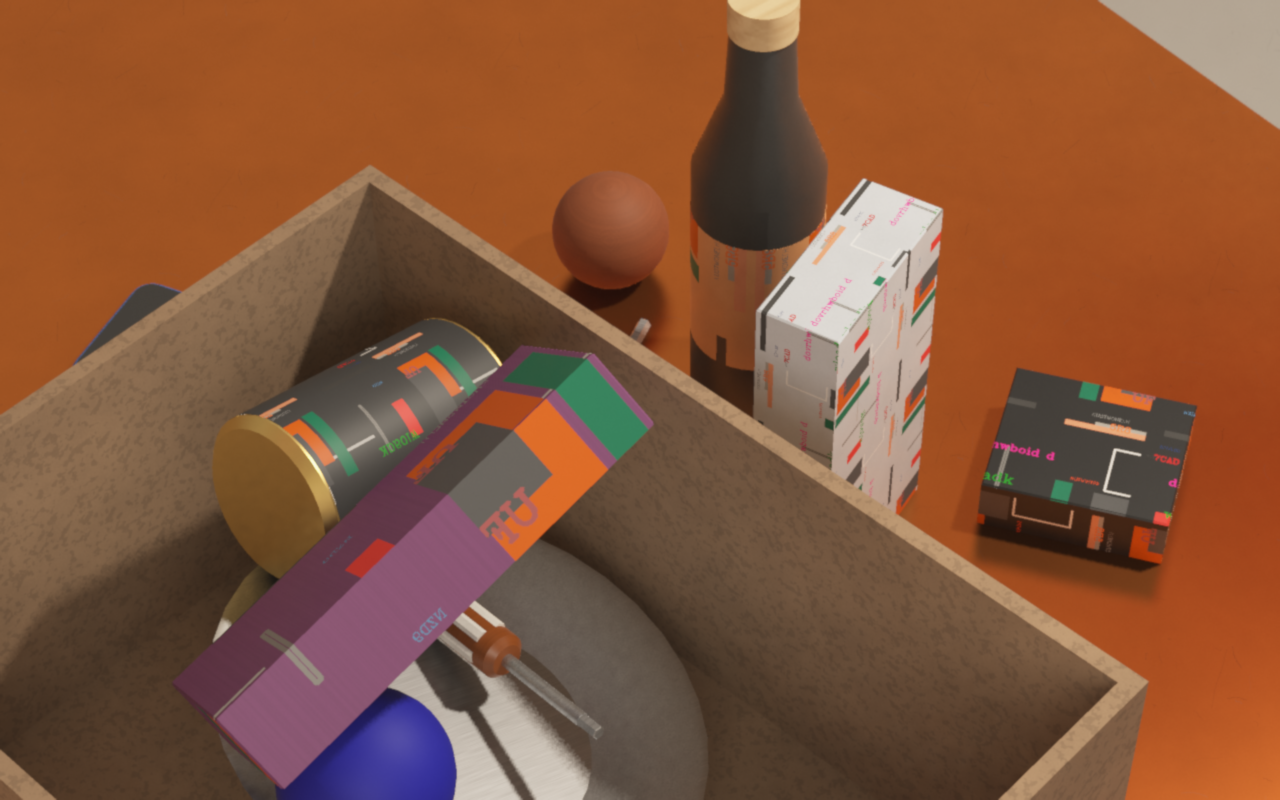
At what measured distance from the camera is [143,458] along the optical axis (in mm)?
1132

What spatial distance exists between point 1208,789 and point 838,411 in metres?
0.223

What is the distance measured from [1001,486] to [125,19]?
1.874ft

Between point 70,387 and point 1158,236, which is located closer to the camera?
point 70,387

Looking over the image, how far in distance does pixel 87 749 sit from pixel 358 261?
235 millimetres

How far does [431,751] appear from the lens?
997 millimetres

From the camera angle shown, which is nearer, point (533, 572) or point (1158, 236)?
point (533, 572)

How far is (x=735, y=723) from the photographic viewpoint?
3.824 ft

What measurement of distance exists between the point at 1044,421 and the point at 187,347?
15.35 inches

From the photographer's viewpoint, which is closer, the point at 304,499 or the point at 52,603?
the point at 304,499

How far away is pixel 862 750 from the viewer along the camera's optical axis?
112.4cm

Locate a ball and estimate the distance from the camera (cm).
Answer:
[610,230], 130.8 cm

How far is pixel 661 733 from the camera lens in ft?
3.671

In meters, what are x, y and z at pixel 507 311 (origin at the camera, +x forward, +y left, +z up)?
(1.130, 0.054, 0.036)

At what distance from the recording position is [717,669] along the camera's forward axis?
117.3 cm

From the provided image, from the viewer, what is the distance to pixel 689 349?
1.320m

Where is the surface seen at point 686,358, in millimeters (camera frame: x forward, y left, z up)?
(1316, -22, 20)

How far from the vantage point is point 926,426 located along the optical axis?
128.4 cm
